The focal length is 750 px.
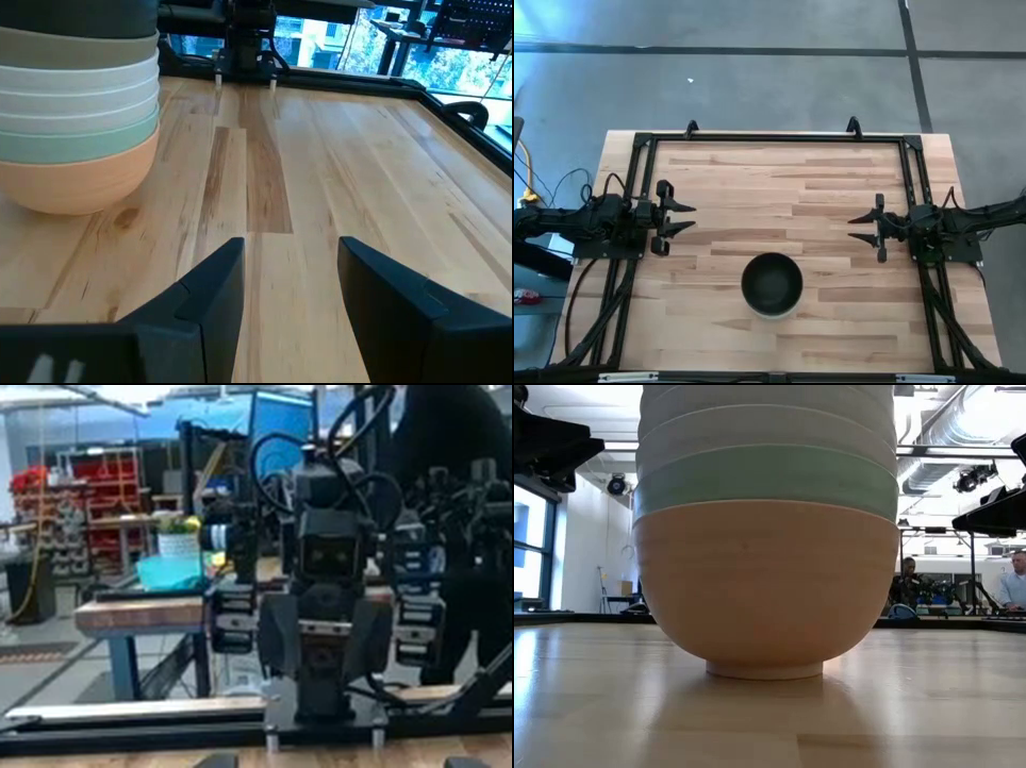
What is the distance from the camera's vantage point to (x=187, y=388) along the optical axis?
18.392 ft

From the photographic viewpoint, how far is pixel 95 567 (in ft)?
19.23

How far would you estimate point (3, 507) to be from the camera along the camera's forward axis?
5822mm

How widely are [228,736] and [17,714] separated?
10.94 inches

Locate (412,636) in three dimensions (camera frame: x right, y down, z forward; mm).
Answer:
(130, 50, 615)

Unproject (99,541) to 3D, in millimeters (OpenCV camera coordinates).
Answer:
(-1197, -250, 5853)

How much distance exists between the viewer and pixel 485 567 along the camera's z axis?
1817 mm

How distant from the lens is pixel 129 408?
18.438 feet

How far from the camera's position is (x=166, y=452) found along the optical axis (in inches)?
221.32

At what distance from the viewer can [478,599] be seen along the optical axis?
1.84 metres

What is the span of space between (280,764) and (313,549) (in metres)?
0.21

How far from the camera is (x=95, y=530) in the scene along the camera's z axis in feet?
18.85

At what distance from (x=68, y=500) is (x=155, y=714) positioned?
5.06m

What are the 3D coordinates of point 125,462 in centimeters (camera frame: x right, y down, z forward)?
(-95.1, -82.2, 561.6)

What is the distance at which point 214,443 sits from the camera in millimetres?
3432

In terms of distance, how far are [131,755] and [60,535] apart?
5237mm
